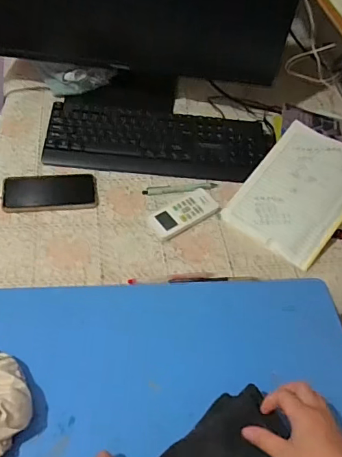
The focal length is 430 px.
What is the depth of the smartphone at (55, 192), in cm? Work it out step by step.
Edge pixels: (2, 195), (97, 191)
True size across the line of sight ≈ 17.2 cm
Size in the image = √((97 - 2)² + (195 - 191)²) = 95 px
Distance from the camera = focal length · true size / size in the image = 430 · 17.2 / 95 = 77.9 cm
